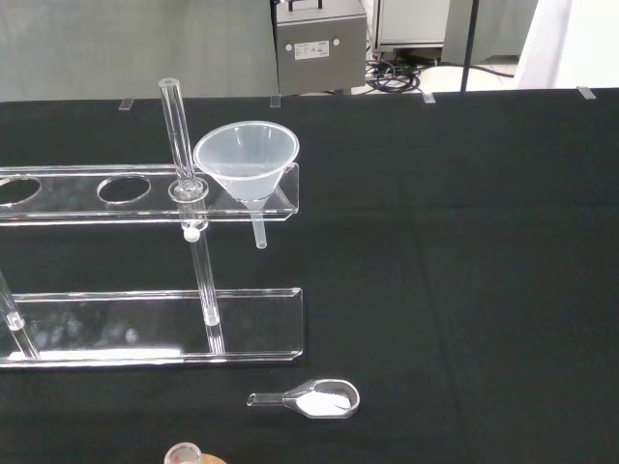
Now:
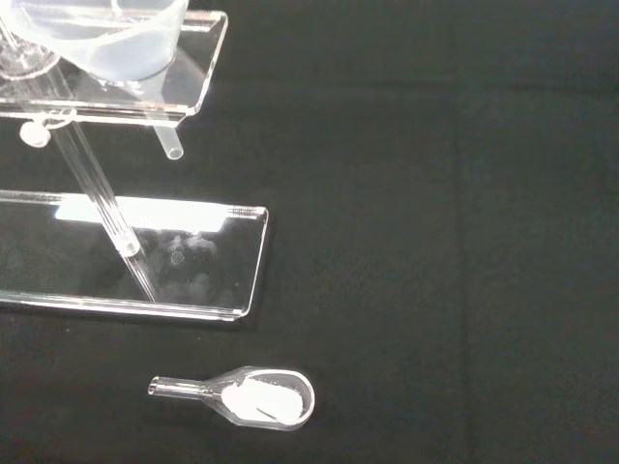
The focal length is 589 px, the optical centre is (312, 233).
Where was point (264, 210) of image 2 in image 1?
[299, 289]
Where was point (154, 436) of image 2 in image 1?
[254, 432]
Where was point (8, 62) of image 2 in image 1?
[179, 193]
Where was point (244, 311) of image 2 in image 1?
[299, 352]
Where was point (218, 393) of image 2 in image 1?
[294, 399]
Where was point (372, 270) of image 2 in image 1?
[377, 321]
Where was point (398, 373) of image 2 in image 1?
[407, 380]
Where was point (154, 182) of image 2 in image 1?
[217, 279]
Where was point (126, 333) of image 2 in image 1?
[220, 374]
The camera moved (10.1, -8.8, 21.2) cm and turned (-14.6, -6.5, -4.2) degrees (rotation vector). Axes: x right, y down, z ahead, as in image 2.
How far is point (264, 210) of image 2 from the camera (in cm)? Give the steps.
Same point in image 1: (299, 289)
Lens distortion: small
Without the rotation = (299, 289) rotated by (14.6, 6.5, 4.2) degrees = (368, 139)
Disparity in x = 368 - 264 = 104 px
Pixels from centre = 368 - 312 = 56 px
Depth = (focal length * move right - pixels from centre * move ahead) / disparity = (589 * 10.1 - 56 * 21.2) / 104 = (5948.9 - 1187.2) / 104 = 4761.7 / 104 = 45.8 cm
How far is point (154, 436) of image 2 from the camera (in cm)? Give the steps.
Same point in image 1: (254, 432)
Lens distortion: small
Without the rotation = (254, 432) rotated by (14.6, 6.5, 4.2) degrees = (314, 272)
Disparity in y = 272 - 436 = -164 px
Pixels from centre = 272 - 233 = 39 px
Depth = (focal length * move down - pixels from centre * move ahead) / disparity = (589 * (-8.8) - 39 * 21.2) / (-164) = (-5183.2 - 826.8) / (-164) = -6010 / (-164) = 36.6 cm
